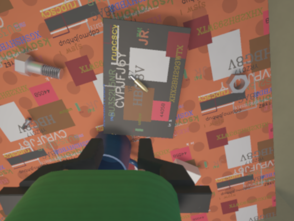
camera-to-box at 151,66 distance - 0.306 m
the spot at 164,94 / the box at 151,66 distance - 0.052 m
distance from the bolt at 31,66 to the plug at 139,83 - 0.180 m
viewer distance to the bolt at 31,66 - 0.312 m
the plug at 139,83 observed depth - 0.307 m
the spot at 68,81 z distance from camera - 0.346 m
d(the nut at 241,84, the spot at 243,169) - 0.211 m
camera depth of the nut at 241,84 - 0.339 m
